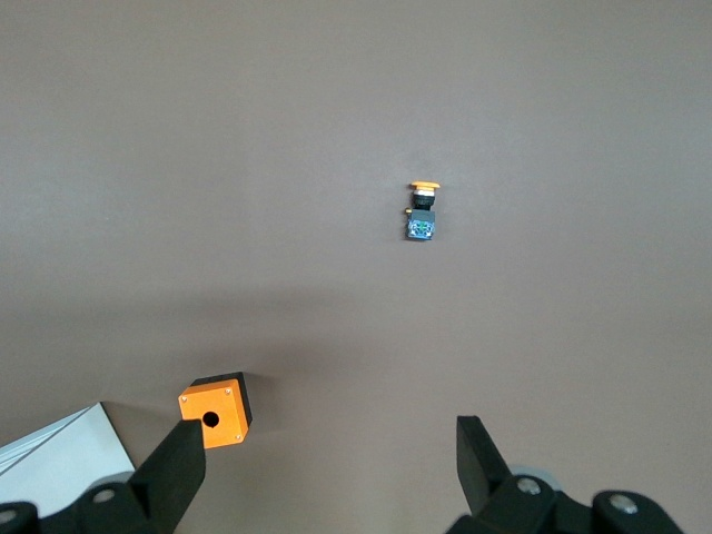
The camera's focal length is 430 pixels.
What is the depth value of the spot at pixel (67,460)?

51.7cm

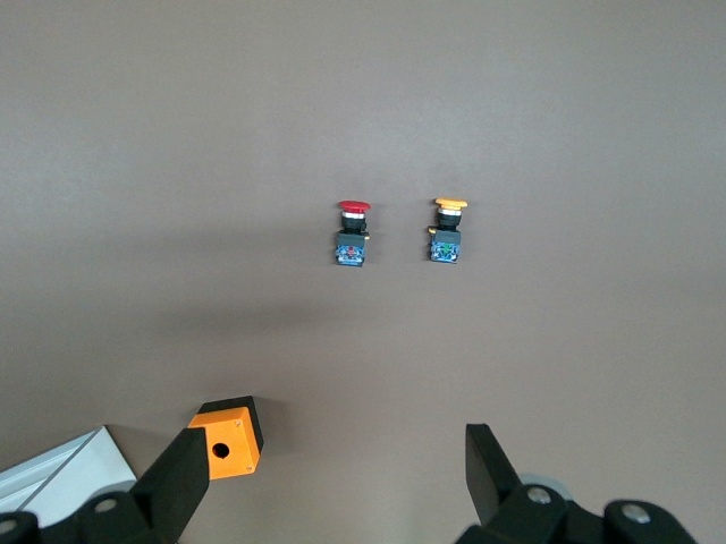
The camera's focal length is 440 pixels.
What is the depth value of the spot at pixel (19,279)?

56.2cm

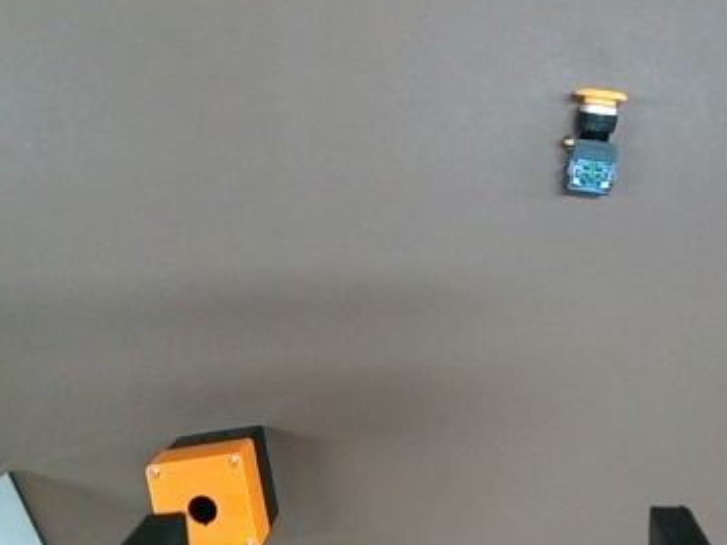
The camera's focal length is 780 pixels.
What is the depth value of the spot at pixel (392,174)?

60.6cm

